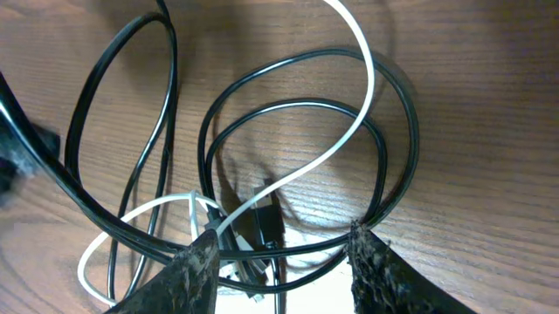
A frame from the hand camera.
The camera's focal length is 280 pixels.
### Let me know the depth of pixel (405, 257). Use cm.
15.0 centimetres

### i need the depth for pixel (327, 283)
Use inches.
6.4 inches

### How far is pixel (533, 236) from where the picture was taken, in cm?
13.1 centimetres

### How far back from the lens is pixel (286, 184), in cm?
17.4 centimetres

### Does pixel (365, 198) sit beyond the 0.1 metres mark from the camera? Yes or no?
yes

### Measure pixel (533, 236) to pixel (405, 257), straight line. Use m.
0.057 metres

